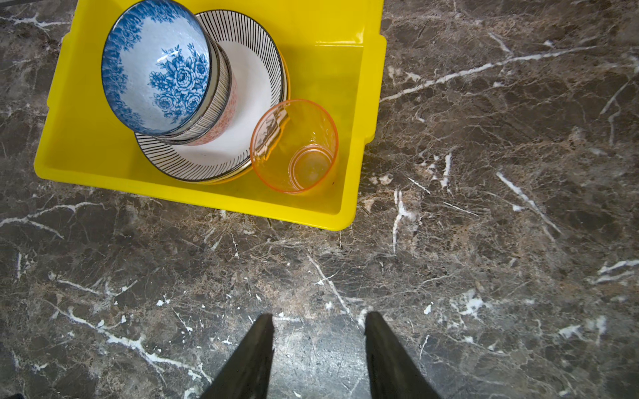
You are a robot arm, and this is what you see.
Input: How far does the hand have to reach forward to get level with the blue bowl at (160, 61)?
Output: 8.9 inches.
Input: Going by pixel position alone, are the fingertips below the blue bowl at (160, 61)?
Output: Yes.
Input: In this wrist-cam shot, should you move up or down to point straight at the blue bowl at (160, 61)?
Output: Up.
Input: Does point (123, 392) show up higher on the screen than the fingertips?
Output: No.
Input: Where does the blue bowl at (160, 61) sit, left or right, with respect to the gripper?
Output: Left.
